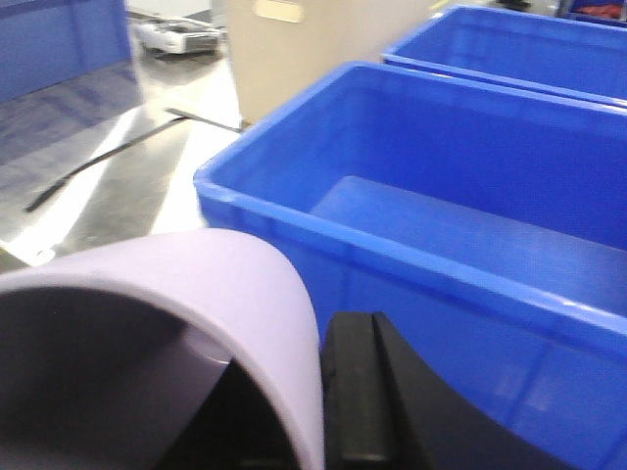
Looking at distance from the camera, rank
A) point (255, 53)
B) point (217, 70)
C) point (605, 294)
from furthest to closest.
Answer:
point (217, 70) > point (255, 53) > point (605, 294)

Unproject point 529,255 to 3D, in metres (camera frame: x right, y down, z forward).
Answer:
(0.239, 0.041, 0.534)

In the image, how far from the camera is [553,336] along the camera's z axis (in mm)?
272

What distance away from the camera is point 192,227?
1.917 ft

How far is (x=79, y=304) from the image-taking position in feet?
0.418

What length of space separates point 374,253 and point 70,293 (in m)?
0.201

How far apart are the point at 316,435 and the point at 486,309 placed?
0.754ft

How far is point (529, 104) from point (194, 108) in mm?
566

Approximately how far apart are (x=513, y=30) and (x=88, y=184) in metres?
0.686

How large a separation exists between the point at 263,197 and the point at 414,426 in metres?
0.409

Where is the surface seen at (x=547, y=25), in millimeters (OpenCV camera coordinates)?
(365, -297, 756)

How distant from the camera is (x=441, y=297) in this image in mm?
295

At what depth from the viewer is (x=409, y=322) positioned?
0.318 metres

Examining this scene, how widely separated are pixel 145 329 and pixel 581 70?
0.816 m

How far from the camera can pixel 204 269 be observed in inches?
4.01

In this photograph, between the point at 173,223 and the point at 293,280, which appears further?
the point at 173,223

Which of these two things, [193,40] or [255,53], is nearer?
[255,53]

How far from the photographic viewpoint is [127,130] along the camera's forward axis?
30.75 inches

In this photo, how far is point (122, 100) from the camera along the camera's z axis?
87.2 centimetres

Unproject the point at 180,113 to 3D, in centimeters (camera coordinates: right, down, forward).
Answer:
(-22.6, -18.1, 84.0)

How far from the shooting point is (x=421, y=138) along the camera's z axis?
0.575 meters

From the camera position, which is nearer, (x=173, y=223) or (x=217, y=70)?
(x=173, y=223)

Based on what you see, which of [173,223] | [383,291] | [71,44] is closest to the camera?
[383,291]
